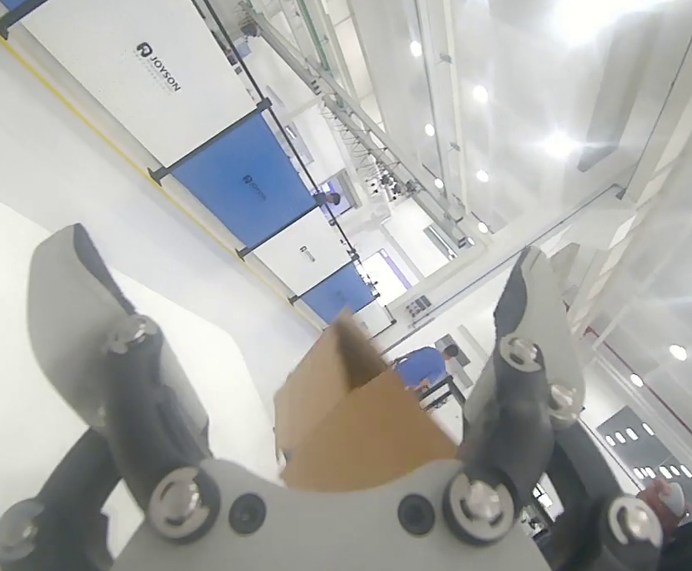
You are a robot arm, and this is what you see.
What is the distance between the camera and the spot at pixel (529, 468) in inches? Answer: 2.8 in.
Kindly provide the distance between the spot at pixel (688, 147) and the spot at pixel (610, 376). I need it in inches. Answer: 163.2 in.
Need to know the nearer one: the spot at pixel (688, 147) or the spot at pixel (610, 376). Answer: The spot at pixel (688, 147).
